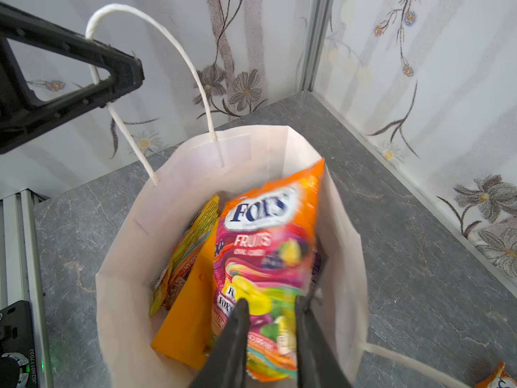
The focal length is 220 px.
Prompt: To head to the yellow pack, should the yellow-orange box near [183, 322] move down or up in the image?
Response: up

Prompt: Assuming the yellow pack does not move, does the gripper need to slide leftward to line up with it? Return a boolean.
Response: True

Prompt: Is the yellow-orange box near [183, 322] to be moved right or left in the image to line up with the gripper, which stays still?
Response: right

